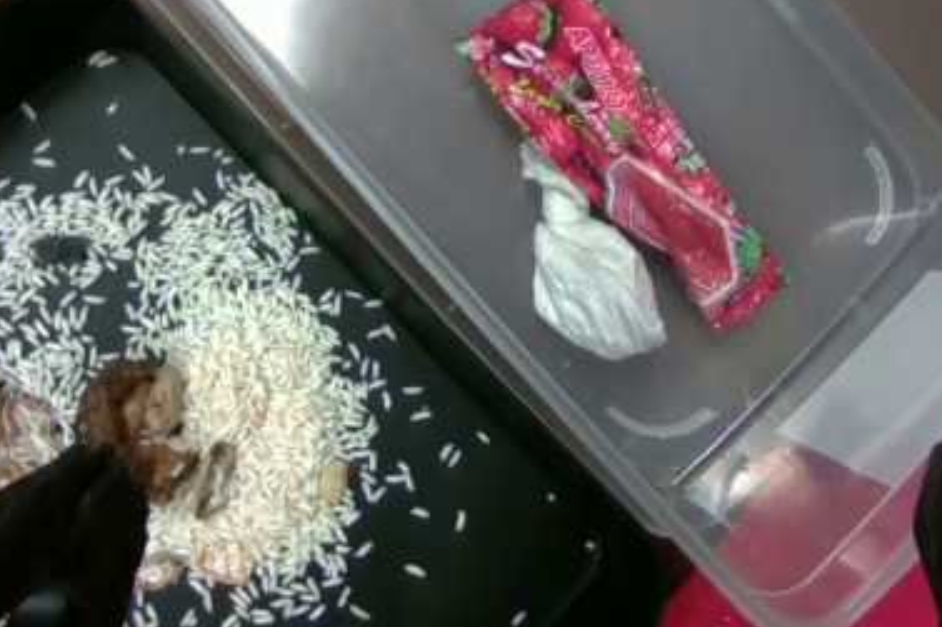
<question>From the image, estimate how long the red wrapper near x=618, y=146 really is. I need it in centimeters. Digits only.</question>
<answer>13.5</answer>
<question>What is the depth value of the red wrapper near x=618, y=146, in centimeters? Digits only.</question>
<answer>27.7</answer>
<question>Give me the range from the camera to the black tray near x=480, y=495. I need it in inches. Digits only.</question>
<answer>10.8</answer>
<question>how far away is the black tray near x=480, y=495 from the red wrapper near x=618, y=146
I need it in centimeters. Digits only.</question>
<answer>12.8</answer>
